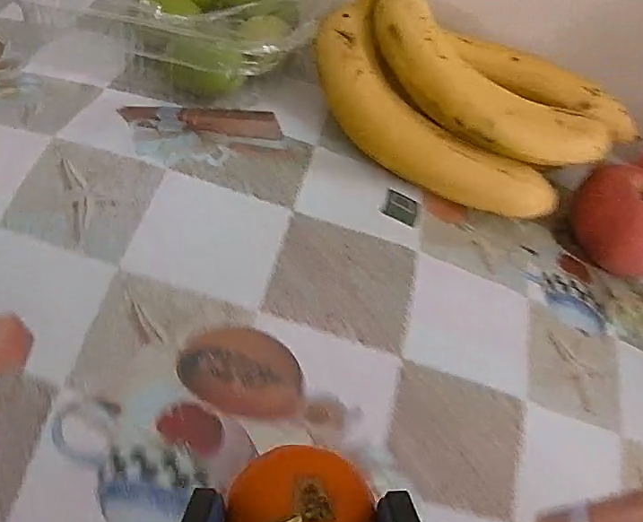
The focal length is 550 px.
Prompt: What's the camera's distance to the point at (504, 430) (m)?
Response: It's 0.238 metres away.

Prompt: So which is further, the point at (532, 91) or the point at (60, 303)?
Response: I think the point at (532, 91).

Prompt: Depth reading at the point at (174, 54) (m)?
Response: Depth: 0.296 metres.

Prompt: How far does the point at (209, 61) lie from the point of view of this shot (m)?
Response: Roughly 0.295 metres from the viewpoint.

Prompt: In terms of distance to the camera, which is greater: the point at (206, 414) or the point at (201, 155)?
Response: The point at (201, 155).

Prompt: Calculate the distance from the point at (60, 303) to the point at (532, 91). (Unit: m)
Response: Approximately 0.291 metres.

